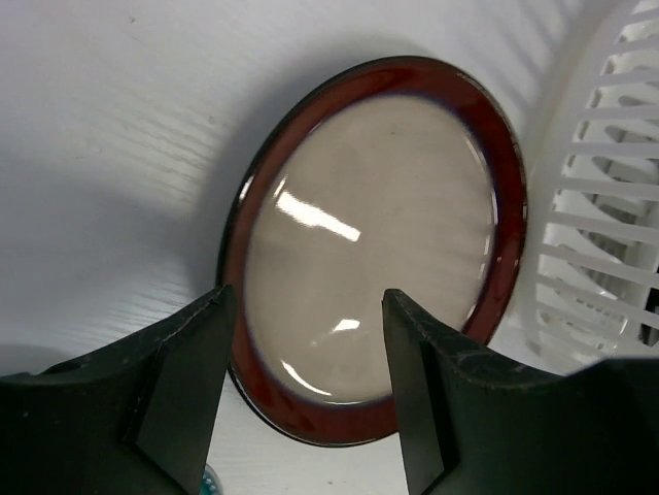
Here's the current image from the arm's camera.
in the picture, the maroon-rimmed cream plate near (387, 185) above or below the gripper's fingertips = Above
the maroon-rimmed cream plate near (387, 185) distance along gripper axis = 0.082 m
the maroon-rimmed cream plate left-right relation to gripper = Right
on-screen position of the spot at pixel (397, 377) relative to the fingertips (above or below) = Below
